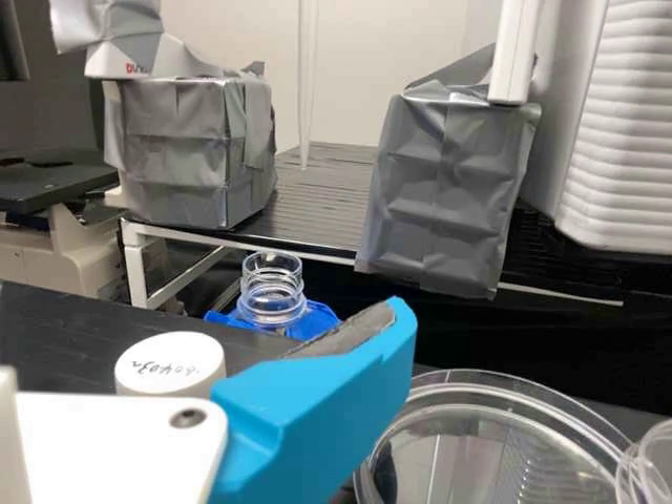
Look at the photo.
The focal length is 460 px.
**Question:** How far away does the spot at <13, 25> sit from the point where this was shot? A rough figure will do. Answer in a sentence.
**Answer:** The spot at <13, 25> sits about 15 inches away.

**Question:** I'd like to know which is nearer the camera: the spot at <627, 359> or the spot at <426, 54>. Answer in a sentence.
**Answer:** The closer one is the spot at <627, 359>.

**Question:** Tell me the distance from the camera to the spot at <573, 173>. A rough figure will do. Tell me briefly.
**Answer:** About 10 inches.

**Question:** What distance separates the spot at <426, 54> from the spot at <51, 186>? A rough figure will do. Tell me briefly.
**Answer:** ~22 inches

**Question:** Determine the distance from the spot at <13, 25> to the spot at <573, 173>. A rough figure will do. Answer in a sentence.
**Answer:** They're about 18 inches apart.

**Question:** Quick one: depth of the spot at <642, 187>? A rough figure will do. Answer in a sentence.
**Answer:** It's roughly 9 inches from the lens.

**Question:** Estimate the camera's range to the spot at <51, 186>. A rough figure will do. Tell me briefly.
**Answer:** Close to 15 inches.

